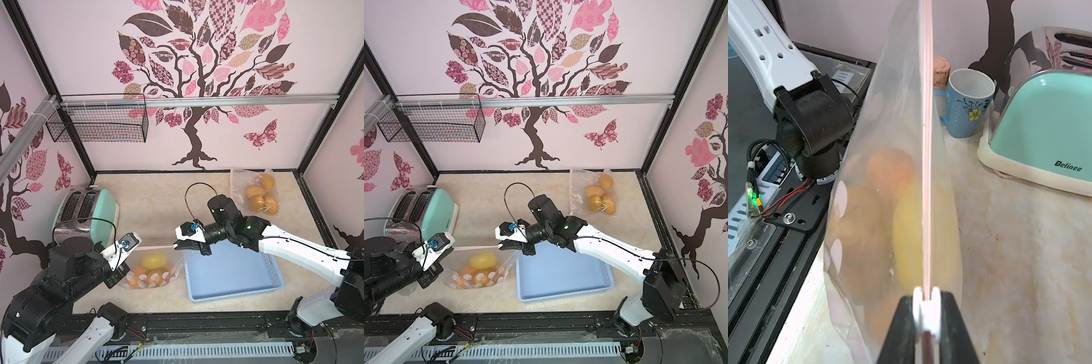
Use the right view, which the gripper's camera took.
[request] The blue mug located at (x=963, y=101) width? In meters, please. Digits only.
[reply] 0.069
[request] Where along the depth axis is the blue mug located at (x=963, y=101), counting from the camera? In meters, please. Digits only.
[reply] 0.433
